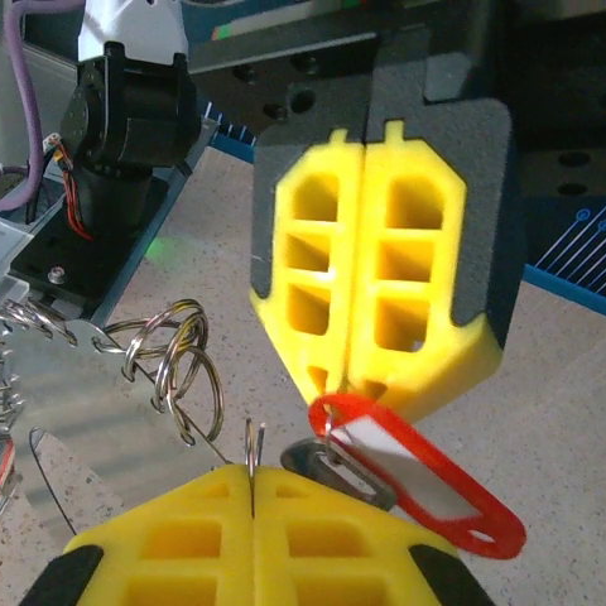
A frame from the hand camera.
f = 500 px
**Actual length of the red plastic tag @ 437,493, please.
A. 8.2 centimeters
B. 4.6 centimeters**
B

